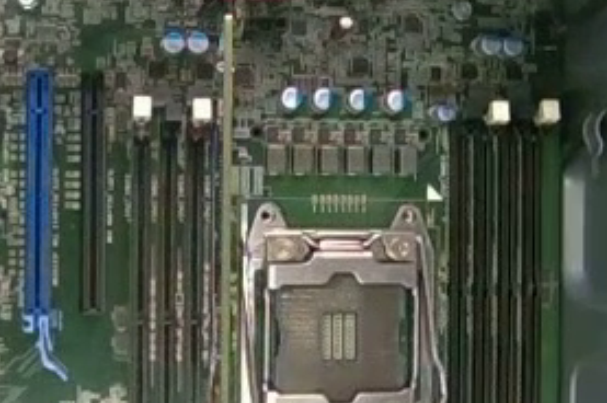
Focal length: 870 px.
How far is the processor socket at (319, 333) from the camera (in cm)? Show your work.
Actual size ~ 7.6 cm
Opposite edges: (242, 332), (434, 335)
Apparent size = sqrt((434 - 242)**2 + (335 - 332)**2) = 192 px
Distance = focal length * actual size / apparent size = 870 * 7.6 / 192 = 34.4 cm
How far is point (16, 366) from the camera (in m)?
0.33
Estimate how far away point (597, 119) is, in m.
0.32
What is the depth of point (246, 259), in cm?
33.4
